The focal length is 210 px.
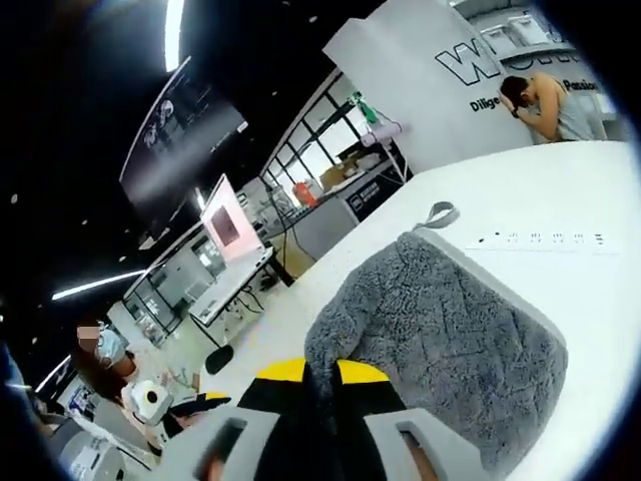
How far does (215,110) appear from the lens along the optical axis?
1.263 ft

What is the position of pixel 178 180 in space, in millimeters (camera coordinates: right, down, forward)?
(-437, -235, 503)

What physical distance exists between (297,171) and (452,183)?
16.747 ft

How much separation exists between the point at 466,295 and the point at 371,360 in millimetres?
66

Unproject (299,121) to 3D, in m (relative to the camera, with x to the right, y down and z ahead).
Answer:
(-0.470, -2.913, 3.819)

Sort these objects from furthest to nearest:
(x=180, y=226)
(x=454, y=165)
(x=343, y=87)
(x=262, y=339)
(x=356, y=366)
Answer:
(x=180, y=226) → (x=343, y=87) → (x=454, y=165) → (x=262, y=339) → (x=356, y=366)

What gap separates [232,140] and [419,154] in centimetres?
230.3

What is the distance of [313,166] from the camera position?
4609 mm

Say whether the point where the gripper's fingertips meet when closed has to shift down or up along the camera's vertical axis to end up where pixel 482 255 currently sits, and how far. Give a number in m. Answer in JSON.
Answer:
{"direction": "up", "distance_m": 0.060}

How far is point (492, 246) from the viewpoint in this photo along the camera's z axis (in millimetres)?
257

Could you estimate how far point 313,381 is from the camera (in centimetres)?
9.1

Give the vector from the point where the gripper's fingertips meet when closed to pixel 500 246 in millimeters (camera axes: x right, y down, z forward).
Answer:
(269, -74, 116)

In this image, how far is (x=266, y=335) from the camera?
47.9 cm

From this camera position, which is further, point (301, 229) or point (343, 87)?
point (343, 87)

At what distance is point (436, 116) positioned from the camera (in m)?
1.617

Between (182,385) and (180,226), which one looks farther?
(180,226)

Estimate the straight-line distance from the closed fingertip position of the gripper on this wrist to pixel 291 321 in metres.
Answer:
0.361

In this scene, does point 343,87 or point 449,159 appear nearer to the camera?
point 449,159

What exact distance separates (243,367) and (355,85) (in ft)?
9.532

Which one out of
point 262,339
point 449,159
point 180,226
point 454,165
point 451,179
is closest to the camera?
point 262,339

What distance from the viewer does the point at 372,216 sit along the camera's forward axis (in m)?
0.738

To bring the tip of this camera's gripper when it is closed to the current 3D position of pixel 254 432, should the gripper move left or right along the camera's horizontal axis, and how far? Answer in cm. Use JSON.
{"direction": "left", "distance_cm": 3.1}

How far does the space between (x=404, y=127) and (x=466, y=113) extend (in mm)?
783

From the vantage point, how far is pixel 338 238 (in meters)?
2.110

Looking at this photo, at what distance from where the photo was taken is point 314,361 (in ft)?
0.321

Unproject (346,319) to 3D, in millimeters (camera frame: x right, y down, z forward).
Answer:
(13, 33, 109)

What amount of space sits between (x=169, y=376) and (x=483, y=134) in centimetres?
294.1
